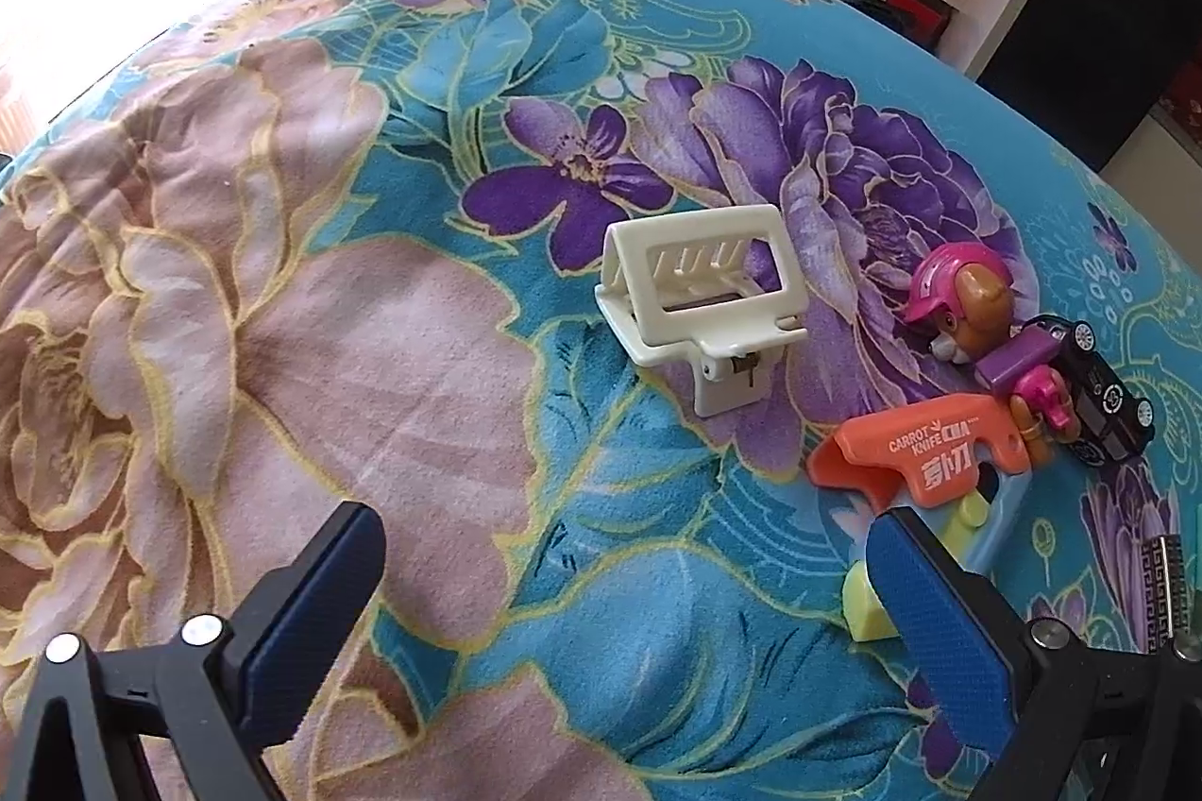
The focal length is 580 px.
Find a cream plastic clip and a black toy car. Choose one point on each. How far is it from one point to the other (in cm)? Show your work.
Cream plastic clip: at (676, 291), depth ~ 14.6 cm
Black toy car: at (1117, 419), depth ~ 15.4 cm
Difference in the image plane ~ 17.3 cm
Depth difference = 15.4 - 14.6 = 0.8 cm
Distance = sqrt(difference in the image plane**2 + depth difference**2) = sqrt(17.3**2 + 0.8**2) = 17.3 cm
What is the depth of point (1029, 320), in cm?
18.4
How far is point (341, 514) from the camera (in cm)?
9.6
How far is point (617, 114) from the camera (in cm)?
20.3
